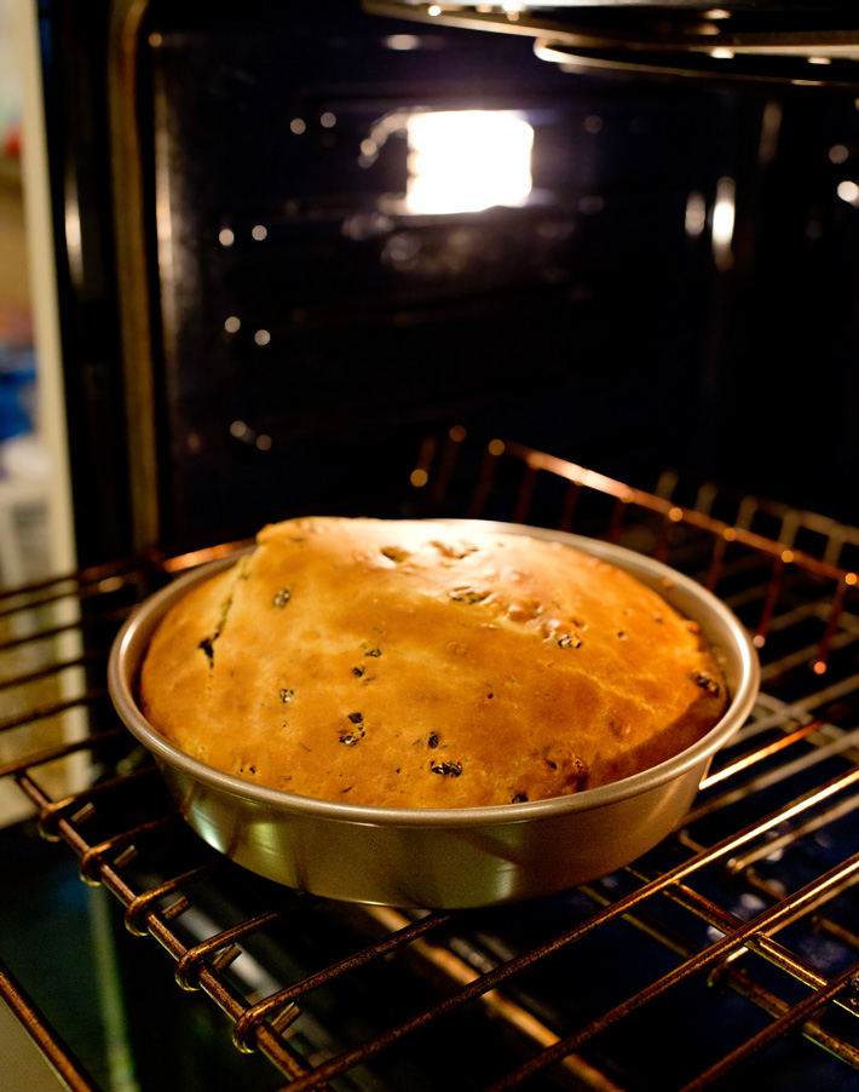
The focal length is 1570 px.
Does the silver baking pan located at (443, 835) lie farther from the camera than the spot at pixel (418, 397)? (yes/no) No.
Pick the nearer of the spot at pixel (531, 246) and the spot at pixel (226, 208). The spot at pixel (226, 208).
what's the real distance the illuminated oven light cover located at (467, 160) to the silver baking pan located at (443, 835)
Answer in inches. 17.5 inches.
